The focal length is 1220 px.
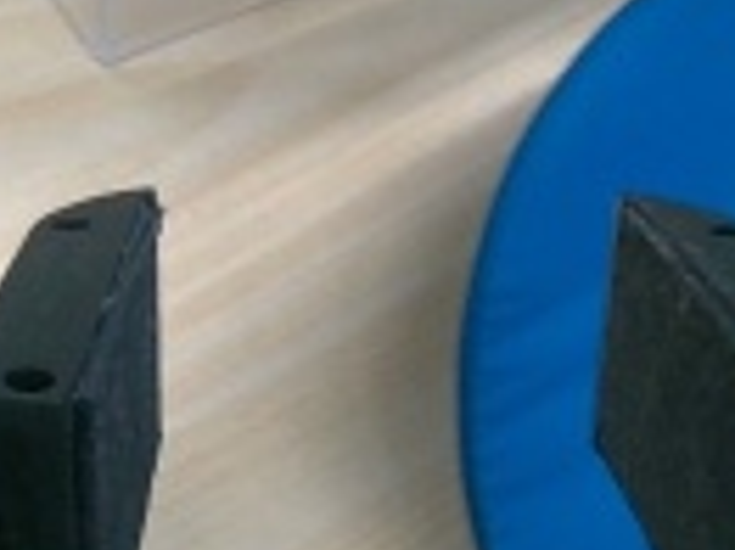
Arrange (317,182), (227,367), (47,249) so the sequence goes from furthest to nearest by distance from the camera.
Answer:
(317,182) > (227,367) > (47,249)

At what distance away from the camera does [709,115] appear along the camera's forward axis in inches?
6.99

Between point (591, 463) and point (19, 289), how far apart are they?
0.090m

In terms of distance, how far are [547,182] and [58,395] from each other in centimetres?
10.2

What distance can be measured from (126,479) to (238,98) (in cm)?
11.5

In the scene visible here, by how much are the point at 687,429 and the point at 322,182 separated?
0.346 ft

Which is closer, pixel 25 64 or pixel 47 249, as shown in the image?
pixel 47 249

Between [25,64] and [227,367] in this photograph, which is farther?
[25,64]

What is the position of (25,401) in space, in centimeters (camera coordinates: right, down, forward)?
(-2.2, 0.8, 7.6)

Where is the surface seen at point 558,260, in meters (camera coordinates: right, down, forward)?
(0.025, -0.002, 0.166)

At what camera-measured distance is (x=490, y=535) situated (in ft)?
0.504

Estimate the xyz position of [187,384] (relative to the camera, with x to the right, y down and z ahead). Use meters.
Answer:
(-0.025, 0.015, 0.168)

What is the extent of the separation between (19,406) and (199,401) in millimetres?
92

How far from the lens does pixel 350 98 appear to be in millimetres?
203

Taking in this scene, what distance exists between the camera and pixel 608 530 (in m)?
0.156

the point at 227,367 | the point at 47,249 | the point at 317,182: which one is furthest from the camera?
the point at 317,182

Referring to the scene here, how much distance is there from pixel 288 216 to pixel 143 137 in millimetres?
27

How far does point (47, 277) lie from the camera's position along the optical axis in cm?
9.2

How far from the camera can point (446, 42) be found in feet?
0.704

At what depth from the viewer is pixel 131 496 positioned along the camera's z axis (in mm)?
94

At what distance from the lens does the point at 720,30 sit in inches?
7.04

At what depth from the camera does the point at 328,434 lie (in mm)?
168
